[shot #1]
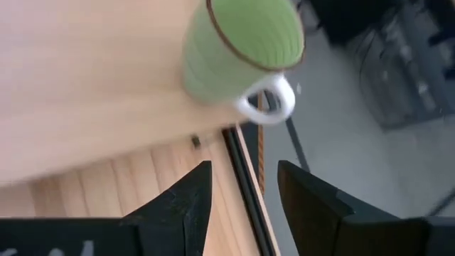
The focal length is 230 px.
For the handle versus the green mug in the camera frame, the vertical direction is down.
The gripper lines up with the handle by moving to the right.
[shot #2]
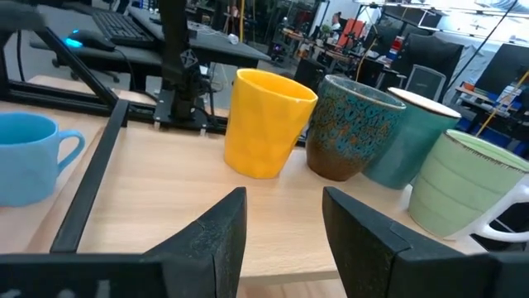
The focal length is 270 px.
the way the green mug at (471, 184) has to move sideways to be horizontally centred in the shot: left.
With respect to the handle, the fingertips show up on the right side of the frame.
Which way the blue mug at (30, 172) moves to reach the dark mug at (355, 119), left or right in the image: right.
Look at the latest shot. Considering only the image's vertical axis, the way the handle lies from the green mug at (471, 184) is up.
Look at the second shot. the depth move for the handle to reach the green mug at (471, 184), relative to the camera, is closer
